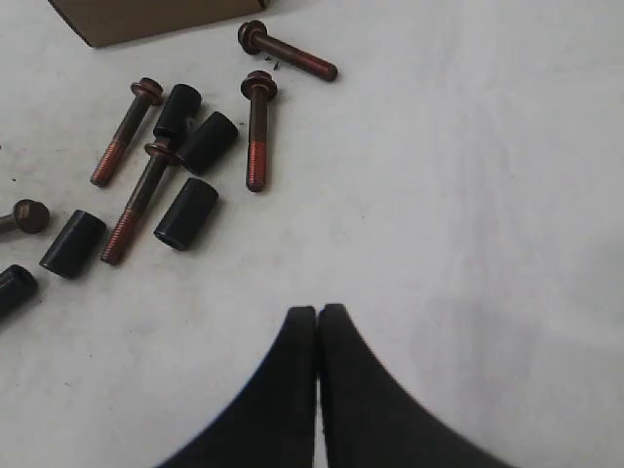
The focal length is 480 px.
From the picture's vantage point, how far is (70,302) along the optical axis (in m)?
0.240

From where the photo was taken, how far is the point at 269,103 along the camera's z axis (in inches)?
10.56

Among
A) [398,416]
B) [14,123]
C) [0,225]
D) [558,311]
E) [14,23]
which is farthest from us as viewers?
[14,23]

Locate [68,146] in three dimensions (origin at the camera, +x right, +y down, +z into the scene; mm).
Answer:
(-156, -42, 307)

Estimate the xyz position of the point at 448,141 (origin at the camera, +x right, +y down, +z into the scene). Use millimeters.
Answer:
(60, -32, 216)

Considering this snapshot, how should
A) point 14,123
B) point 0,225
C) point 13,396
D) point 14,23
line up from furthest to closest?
point 14,23, point 14,123, point 0,225, point 13,396

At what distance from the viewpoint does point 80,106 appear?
325mm

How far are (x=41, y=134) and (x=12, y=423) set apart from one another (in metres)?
0.189

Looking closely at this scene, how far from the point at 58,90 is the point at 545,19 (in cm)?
31.4

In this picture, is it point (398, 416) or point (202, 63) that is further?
point (202, 63)

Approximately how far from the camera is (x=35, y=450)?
20.4 centimetres

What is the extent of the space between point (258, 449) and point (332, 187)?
6.40 inches

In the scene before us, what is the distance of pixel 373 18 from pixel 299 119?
3.04 inches

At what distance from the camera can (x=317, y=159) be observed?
9.29 inches

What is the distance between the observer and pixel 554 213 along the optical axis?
0.183 meters

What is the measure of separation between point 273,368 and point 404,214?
0.405 ft

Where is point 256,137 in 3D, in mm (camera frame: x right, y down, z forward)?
(-29, -38, 244)

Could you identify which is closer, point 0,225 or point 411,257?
point 411,257

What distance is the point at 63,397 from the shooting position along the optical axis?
0.212m

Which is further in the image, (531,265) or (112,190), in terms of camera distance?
(112,190)

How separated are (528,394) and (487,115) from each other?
0.118 metres

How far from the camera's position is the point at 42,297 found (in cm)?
24.7

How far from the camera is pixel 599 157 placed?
188 mm
